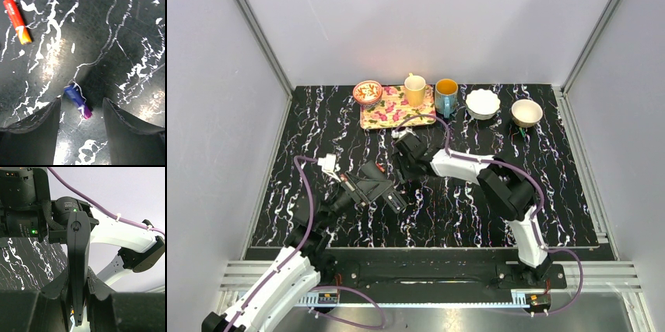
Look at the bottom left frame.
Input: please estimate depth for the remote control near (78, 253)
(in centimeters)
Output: 7.4
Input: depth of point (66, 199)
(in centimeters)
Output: 24.2
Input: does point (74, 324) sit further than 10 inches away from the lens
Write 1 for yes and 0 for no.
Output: 1
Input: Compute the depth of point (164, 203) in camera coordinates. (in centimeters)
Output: 73.4
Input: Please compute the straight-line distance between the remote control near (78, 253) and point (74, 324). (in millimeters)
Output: 577
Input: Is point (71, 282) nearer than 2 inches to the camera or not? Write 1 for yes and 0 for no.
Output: 0
